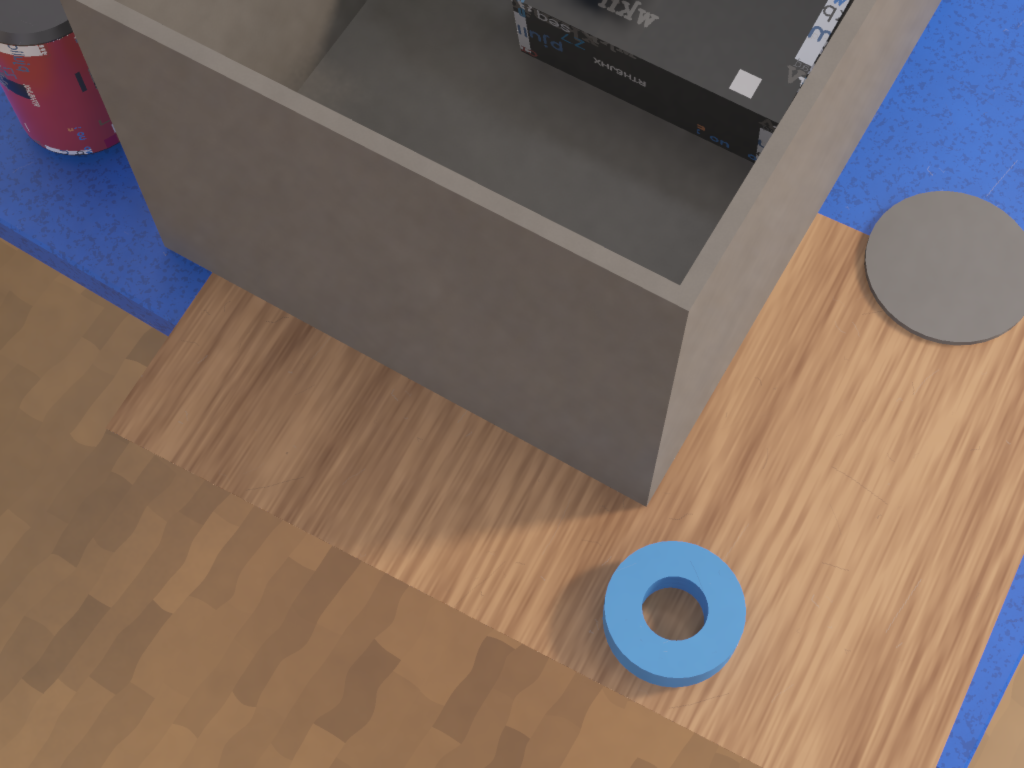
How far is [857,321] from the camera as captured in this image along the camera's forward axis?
32.82 inches

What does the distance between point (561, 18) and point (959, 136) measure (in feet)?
0.780

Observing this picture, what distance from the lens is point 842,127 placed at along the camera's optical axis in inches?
30.15

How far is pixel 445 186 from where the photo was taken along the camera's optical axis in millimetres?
614

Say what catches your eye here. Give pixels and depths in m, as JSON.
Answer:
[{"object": "coaster", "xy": [948, 267], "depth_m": 0.842}]

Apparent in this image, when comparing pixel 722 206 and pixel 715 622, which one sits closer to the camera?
pixel 715 622

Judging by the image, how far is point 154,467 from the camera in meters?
1.791

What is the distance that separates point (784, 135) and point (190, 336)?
35.8cm

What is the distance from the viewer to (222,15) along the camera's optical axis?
2.538 feet

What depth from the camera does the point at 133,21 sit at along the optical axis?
64.7cm

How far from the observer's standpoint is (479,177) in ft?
2.848

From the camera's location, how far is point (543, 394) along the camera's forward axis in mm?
739

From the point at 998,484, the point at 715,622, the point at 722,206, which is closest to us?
the point at 715,622

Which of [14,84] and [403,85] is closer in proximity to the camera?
[14,84]

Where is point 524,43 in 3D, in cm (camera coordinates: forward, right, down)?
(89.0, 0.7, -19.5)

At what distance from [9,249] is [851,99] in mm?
1403

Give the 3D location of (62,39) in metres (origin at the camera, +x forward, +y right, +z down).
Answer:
(0.785, -0.227, -0.174)

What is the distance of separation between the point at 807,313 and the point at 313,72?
1.029 feet
